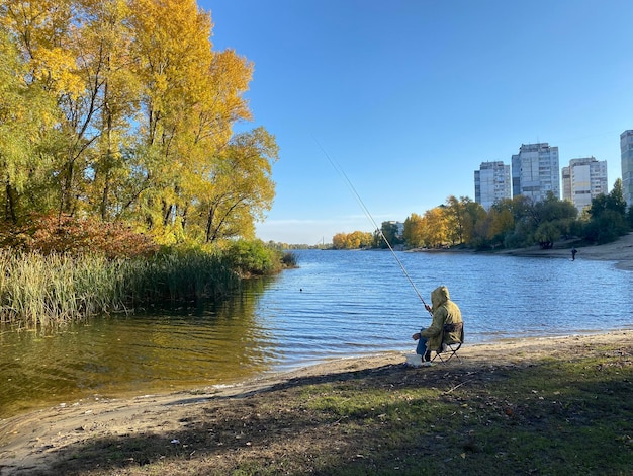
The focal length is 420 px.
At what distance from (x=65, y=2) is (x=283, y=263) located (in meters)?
34.9

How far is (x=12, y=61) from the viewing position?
13.3 meters

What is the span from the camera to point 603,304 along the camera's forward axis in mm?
17500

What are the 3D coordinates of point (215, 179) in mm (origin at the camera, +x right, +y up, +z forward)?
(-6202, 3584, 26172)

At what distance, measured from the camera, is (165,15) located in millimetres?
20844

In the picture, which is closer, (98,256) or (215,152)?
(98,256)

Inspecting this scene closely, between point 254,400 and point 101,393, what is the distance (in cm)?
339

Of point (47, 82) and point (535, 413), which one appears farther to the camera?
point (47, 82)

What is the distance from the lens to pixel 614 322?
13.6m

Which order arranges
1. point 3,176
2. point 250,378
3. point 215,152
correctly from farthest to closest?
point 215,152 → point 3,176 → point 250,378

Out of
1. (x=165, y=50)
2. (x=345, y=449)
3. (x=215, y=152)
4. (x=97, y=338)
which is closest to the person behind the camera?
(x=345, y=449)

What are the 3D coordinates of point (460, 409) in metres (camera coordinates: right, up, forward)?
(1.46, -1.74, 4.30)

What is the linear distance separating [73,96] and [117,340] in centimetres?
1034

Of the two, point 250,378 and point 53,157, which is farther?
point 53,157

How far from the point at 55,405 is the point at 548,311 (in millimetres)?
16089

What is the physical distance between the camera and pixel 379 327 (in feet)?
43.7

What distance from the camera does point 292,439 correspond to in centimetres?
381

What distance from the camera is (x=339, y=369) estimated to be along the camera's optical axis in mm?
7551

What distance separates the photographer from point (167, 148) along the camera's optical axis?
2155cm

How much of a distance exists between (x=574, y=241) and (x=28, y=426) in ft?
270

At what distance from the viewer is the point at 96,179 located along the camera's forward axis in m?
18.7

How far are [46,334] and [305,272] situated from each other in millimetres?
31638

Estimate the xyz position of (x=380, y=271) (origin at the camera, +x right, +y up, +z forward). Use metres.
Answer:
(6.47, -3.41, 42.78)
